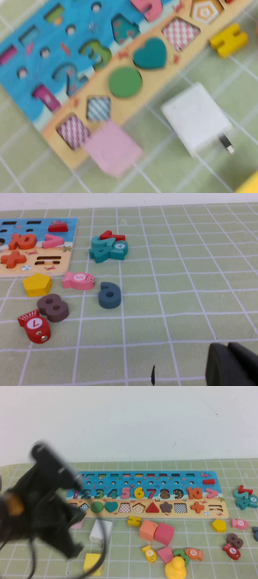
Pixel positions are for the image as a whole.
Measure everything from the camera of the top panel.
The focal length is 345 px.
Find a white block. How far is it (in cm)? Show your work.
Pixel: (196, 119)
Opposite edges: (180, 140), (223, 112)
Size in pixels = √((223 - 180)² + (140 - 112)²) = 51 px
True size ≈ 4.6 cm
Distance = focal length × true size / size in pixels = 345 × 4.6 / 51 = 31.1 cm
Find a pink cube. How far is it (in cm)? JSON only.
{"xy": [112, 148], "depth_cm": 31.1}
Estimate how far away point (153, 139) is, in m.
0.346
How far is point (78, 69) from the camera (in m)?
0.385
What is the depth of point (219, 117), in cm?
31.2
